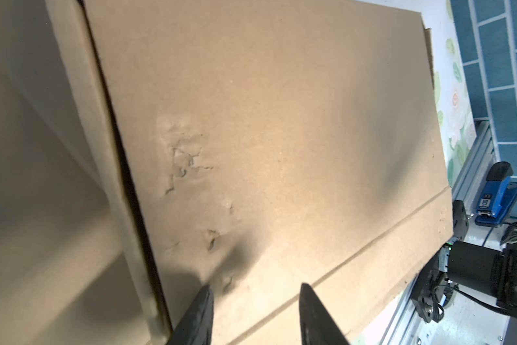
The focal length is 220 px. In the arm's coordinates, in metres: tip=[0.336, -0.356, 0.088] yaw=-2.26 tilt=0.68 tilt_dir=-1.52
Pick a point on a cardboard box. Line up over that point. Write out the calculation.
Cardboard box: at (254, 95)
Going straight down, the gripper lands at: (237, 280)
Error right in the picture ≈ 0.012 m
Error up in the picture ≈ 0.084 m
Picture right, in the arm's axes = (cos(yaw), sin(yaw)) = (cos(-2.26), sin(-2.26)) = (-0.636, -0.772)
Picture up, in the arm's axes = (-sin(yaw), cos(yaw)) = (0.772, -0.636)
Move = error right × picture right + error up × picture up = 0.012 × (-0.636, -0.772) + 0.084 × (0.772, -0.636) = (0.057, -0.063) m
Target = tip + move = (0.336, -0.356) + (0.057, -0.063) = (0.393, -0.419) m
Length of the move = √(0.057² + (-0.063)²) = 0.085 m
Lined up to begin with (within 0.02 m)? 0.085 ≥ 0.02, so no
